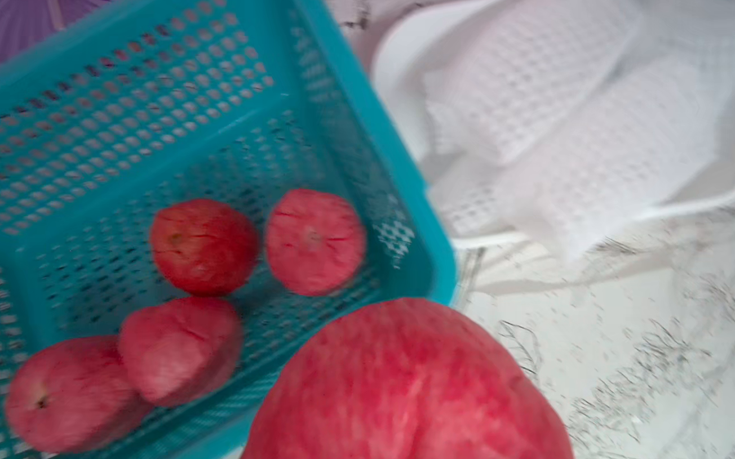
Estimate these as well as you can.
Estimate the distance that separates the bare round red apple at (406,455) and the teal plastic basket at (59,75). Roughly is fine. About 32cm
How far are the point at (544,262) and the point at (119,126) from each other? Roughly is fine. About 34cm
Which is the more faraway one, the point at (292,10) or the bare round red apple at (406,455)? The point at (292,10)
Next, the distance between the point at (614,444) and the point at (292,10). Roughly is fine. About 35cm
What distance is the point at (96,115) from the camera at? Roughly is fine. About 30cm
